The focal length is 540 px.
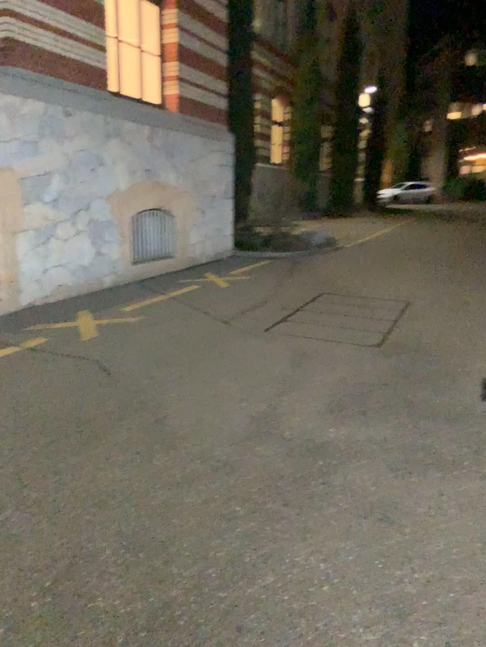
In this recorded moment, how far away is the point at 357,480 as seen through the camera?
9.12 feet

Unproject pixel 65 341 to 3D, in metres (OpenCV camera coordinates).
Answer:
(-1.57, 0.22, 4.79)

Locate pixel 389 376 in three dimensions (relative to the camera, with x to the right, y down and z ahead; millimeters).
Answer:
(1146, 467, 4164)

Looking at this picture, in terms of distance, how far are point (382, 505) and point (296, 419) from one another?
97cm

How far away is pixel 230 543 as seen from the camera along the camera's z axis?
7.49 feet

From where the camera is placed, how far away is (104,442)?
10.2 ft

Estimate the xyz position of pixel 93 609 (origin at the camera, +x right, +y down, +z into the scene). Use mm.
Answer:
(-530, 1048, 1921)

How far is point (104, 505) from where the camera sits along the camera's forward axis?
2.53 metres

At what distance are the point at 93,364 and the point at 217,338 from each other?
1123 millimetres

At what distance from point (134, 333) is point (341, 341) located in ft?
6.20

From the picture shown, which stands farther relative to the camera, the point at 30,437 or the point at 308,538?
the point at 30,437

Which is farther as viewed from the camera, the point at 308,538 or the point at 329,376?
the point at 329,376

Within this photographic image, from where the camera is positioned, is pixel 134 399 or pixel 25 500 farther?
pixel 134 399

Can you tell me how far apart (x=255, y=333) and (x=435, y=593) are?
123 inches

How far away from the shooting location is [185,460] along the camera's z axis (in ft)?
9.66

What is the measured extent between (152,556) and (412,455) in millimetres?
1585

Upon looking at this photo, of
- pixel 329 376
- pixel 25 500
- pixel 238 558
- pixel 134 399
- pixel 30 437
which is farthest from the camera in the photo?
pixel 329 376

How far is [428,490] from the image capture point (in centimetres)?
269

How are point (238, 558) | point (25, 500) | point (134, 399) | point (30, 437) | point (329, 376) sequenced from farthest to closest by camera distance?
point (329, 376) > point (134, 399) > point (30, 437) > point (25, 500) > point (238, 558)

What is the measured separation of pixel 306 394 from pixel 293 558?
67.8 inches

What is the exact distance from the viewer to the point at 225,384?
13.0ft

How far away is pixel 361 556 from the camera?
87.4 inches

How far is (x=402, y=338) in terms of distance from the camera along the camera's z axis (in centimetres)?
488
